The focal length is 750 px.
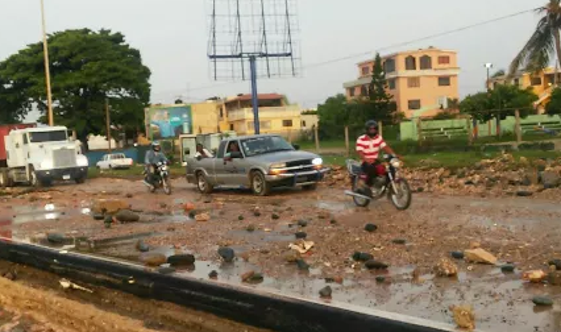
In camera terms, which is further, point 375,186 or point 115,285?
point 375,186

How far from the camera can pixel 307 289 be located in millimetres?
7213

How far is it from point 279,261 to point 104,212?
7690 mm

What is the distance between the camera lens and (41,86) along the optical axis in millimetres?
51341

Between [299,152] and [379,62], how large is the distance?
1721 inches

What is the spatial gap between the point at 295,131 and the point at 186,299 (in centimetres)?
6781

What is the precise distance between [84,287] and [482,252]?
14.2 feet

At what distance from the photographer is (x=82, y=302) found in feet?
24.5

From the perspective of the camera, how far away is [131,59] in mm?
54274

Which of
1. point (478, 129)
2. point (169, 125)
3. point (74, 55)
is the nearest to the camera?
point (478, 129)

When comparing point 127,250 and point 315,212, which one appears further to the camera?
point 315,212

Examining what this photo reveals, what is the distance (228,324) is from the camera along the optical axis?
19.5ft

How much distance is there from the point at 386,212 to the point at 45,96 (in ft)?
142

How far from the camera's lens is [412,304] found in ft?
21.2

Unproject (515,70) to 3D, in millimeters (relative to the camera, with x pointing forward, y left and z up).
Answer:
(37302, -11276, 4579)

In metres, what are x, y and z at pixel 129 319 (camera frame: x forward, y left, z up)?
(6.60, 1.36, -1.38)

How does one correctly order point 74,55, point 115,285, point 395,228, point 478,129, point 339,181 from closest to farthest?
point 115,285
point 395,228
point 339,181
point 478,129
point 74,55

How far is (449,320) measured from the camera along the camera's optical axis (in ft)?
19.2

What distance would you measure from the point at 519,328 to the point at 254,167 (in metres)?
13.4

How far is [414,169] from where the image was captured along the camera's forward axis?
72.8ft

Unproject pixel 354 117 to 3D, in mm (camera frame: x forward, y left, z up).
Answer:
(61938, -6026, 3908)

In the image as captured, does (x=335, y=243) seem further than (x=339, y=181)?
No

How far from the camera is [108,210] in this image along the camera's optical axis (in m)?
15.6
